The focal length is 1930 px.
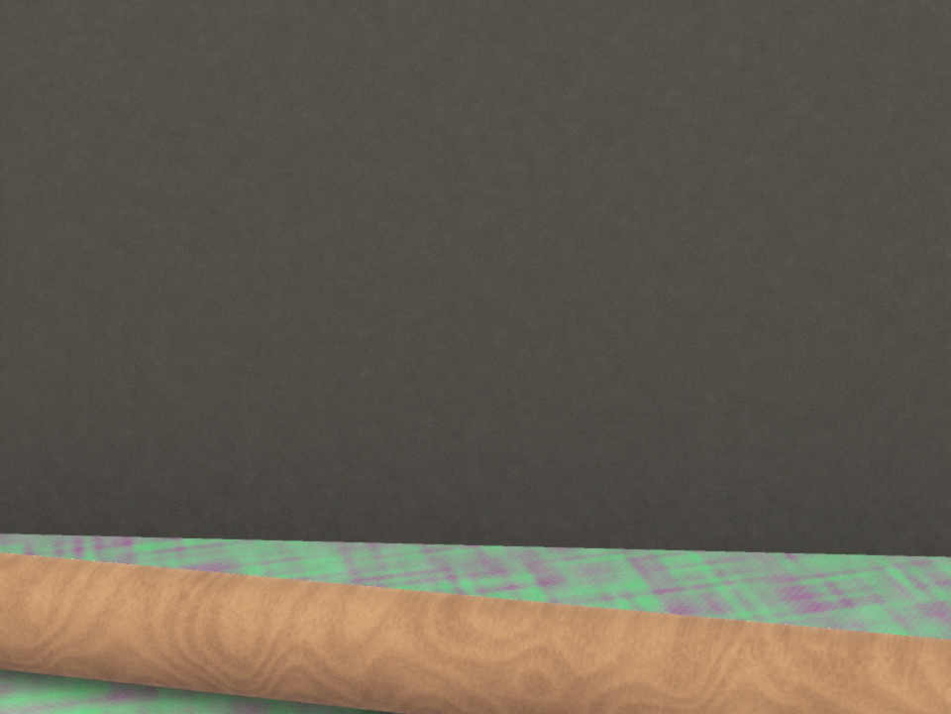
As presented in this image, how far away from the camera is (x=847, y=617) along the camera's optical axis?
42.8cm

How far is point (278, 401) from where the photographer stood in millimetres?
468

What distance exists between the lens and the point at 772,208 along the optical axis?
43.8 centimetres

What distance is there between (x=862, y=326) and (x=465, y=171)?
0.098m

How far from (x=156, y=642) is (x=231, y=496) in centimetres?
9.0

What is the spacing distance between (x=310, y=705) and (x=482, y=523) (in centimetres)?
8.8

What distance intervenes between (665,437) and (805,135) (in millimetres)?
79

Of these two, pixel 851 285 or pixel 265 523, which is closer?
pixel 851 285

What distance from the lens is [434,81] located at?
0.439 metres

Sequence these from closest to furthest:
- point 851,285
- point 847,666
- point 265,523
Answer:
1. point 847,666
2. point 851,285
3. point 265,523

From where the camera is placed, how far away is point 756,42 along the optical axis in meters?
0.427

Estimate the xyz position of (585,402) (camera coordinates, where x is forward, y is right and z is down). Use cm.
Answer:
(45.8, 2.6, 1.1)

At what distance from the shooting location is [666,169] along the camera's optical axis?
1.438ft

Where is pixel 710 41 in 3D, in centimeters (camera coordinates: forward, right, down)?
(42.8, 5.2, -7.0)

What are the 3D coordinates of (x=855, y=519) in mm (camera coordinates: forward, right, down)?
(458, 90, 38)

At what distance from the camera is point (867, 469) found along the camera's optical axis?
45.4cm

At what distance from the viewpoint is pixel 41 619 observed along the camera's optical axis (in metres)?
0.398

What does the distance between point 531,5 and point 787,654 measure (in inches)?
6.22

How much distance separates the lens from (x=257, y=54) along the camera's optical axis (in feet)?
1.453

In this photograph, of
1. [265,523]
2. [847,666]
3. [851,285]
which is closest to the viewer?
[847,666]

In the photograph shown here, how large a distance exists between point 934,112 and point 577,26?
81 mm

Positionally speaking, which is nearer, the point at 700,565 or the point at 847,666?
the point at 847,666
